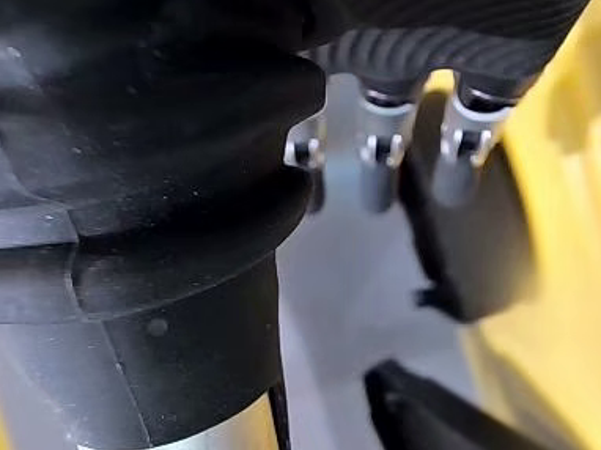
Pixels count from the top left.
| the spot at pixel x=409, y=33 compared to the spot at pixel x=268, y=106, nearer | spot at pixel x=268, y=106 |
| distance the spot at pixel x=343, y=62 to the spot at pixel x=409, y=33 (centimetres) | 1.2 |
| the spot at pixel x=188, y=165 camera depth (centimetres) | 6.0 |
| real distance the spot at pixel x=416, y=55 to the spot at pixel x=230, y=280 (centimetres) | 5.5 |
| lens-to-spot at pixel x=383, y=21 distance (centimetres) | 7.9 |
